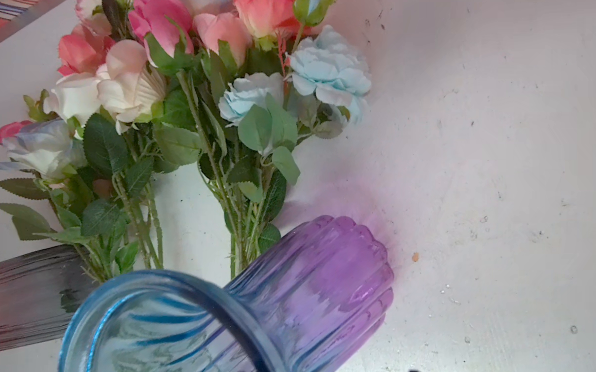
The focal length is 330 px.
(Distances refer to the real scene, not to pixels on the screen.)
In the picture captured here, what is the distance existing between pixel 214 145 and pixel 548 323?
312mm

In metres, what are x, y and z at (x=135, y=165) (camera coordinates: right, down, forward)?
(-0.161, -0.018, 0.345)

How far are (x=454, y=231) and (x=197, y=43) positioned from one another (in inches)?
10.86

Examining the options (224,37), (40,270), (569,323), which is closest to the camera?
(569,323)

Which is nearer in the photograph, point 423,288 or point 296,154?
point 423,288

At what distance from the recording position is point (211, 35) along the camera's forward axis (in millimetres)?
303

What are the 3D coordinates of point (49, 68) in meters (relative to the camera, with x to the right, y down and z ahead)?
(-0.335, -0.149, 0.482)

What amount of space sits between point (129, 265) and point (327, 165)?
24.4 centimetres

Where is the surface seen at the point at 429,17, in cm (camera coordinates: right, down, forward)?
(11.4, -13.5, 28.3)

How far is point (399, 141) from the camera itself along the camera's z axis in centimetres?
29.1

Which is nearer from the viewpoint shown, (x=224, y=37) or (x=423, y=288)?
(x=423, y=288)

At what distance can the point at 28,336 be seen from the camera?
0.356 meters

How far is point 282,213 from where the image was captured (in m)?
0.337

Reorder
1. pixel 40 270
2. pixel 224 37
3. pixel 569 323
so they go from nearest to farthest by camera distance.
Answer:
pixel 569 323, pixel 224 37, pixel 40 270

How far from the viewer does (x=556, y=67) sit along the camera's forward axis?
0.800ft

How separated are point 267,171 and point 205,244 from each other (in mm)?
125

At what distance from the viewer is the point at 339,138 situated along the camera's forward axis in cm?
31.3

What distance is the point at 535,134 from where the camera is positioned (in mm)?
248

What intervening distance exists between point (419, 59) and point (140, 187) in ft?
0.929

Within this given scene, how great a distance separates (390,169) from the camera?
0.963 feet

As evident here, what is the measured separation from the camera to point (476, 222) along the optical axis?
0.264 meters

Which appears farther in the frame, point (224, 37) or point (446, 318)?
point (224, 37)

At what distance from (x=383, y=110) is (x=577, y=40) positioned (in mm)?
151
